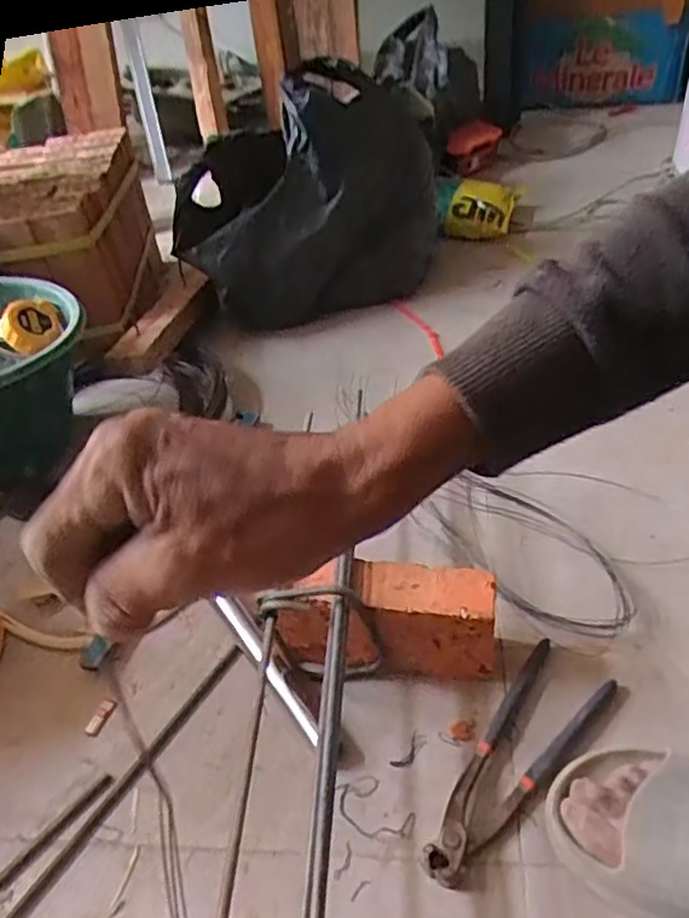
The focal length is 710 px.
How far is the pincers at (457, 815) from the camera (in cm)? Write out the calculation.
Edge pixels: (549, 652), (422, 862)
True size: about 20.0 cm
Size in the image = sqrt((549 - 422)^2 + (862 - 652)^2) = 245 px
Depth = focal length * true size / size in the image = 710 * 20.0 / 245 = 58.0 cm
